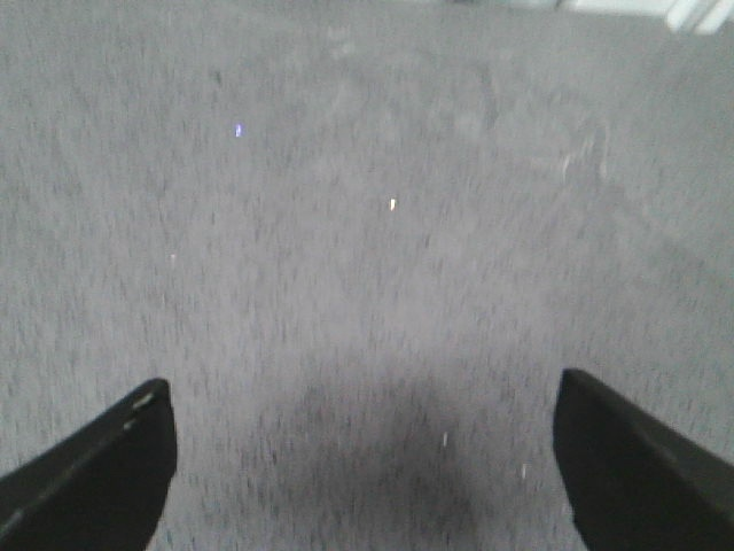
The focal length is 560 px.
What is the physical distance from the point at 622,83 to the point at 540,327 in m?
0.292

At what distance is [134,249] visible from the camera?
0.343 meters

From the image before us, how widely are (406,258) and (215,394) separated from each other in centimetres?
15.0

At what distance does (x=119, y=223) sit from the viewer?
35.0cm

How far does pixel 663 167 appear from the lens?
48.1 cm

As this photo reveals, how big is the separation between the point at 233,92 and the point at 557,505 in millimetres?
351

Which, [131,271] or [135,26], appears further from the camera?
[135,26]

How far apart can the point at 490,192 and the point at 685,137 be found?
0.714 feet

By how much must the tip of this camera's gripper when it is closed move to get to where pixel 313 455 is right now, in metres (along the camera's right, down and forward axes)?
(-0.029, 0.071, 0.186)

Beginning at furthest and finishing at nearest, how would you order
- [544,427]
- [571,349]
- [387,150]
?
[387,150] > [571,349] > [544,427]

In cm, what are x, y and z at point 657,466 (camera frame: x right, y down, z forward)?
(4.1, 2.9, 8.0)

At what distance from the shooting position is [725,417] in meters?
0.364

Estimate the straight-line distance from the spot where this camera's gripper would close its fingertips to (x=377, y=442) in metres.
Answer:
0.208

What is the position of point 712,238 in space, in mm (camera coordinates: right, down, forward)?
(275, -19, 449)

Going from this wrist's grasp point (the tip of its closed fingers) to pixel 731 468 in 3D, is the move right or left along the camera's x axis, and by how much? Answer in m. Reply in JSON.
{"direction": "right", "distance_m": 0.048}

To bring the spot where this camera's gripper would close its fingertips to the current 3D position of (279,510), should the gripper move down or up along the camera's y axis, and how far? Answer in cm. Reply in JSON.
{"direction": "down", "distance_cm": 9.3}

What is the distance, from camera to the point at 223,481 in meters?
0.287

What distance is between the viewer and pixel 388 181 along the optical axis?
0.411m

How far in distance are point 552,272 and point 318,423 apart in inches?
7.78

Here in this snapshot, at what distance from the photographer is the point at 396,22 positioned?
509mm

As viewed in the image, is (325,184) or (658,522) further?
(325,184)

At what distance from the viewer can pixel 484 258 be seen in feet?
1.288

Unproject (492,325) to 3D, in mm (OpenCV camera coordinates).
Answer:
(84, 41, 366)

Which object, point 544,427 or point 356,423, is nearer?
point 356,423

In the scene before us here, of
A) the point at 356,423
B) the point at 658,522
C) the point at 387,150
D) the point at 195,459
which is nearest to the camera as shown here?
the point at 658,522

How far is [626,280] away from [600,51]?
0.868 feet

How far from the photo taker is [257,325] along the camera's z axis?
334mm
